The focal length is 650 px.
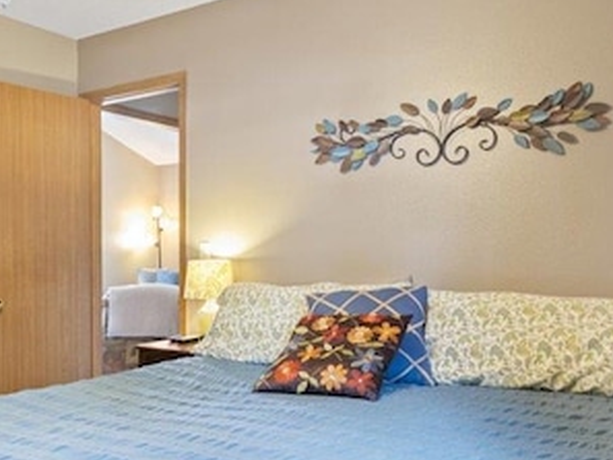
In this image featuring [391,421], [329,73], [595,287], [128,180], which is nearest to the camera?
[391,421]

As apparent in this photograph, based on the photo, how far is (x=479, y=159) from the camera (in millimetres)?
2952

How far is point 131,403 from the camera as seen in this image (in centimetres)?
193

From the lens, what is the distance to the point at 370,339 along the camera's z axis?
2.29 meters

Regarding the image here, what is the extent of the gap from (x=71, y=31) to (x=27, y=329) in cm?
188

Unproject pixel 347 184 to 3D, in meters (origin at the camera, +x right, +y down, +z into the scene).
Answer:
(0.19, -0.22, 3.25)

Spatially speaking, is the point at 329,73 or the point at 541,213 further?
the point at 329,73

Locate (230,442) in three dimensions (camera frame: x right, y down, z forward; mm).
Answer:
(-189, 516, 1552)

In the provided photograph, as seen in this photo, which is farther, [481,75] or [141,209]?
[141,209]

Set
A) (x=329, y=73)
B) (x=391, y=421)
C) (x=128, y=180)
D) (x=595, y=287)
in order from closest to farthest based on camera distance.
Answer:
1. (x=391, y=421)
2. (x=595, y=287)
3. (x=329, y=73)
4. (x=128, y=180)

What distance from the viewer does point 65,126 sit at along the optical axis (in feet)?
13.0

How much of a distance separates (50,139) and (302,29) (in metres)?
1.66

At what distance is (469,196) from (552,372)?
37.9 inches

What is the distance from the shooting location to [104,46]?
161 inches

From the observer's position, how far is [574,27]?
9.21 ft

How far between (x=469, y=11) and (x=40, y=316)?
2.83 metres

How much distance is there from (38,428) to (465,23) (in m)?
2.43

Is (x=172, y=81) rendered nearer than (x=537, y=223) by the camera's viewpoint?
No

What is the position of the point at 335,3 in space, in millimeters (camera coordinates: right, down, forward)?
(126, -1117, 3327)

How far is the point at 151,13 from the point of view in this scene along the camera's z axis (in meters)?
3.79

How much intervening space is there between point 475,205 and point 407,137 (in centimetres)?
45

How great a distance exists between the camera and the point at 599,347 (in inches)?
87.5

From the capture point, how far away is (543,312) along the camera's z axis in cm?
237
